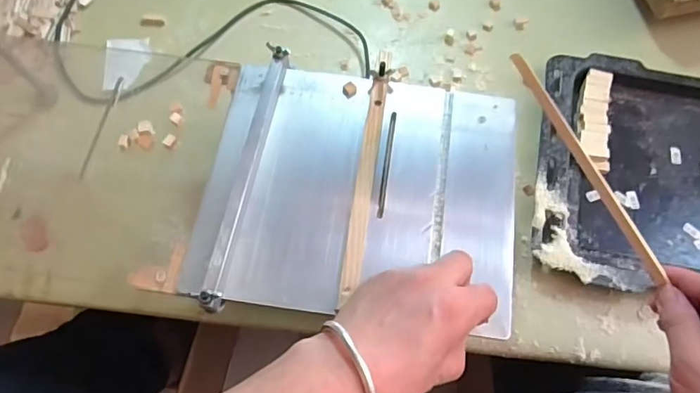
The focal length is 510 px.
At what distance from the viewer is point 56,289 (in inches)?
20.05

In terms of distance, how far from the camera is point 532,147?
1.786 feet

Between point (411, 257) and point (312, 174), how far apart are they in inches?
4.58

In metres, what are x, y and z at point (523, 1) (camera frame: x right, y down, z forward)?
(0.224, -0.251, 0.644)

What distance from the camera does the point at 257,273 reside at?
41.6 cm

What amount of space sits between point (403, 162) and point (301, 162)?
92 millimetres

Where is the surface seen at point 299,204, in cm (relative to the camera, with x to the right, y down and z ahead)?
(-4.4, 0.7, 44.3)

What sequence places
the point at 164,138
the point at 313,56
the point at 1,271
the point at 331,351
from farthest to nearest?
1. the point at 313,56
2. the point at 1,271
3. the point at 164,138
4. the point at 331,351

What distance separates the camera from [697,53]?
0.604 m

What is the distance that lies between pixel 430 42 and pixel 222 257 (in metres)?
0.381

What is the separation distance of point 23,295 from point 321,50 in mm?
411

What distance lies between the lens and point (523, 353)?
1.566 ft

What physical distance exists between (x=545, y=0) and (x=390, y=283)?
1.605 ft

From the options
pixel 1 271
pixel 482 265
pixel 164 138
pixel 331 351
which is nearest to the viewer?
pixel 331 351

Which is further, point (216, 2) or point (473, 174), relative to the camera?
point (216, 2)

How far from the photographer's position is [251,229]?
431mm

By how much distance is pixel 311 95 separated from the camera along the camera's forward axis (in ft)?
1.596

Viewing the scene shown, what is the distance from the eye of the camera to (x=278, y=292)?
0.410 metres

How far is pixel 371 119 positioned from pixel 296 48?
21.1cm

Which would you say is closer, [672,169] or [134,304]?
[134,304]

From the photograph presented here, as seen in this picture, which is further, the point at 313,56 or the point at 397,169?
the point at 313,56

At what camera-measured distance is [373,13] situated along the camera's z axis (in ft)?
2.101

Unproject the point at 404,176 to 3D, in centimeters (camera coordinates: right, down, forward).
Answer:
(4.9, -1.8, 45.1)
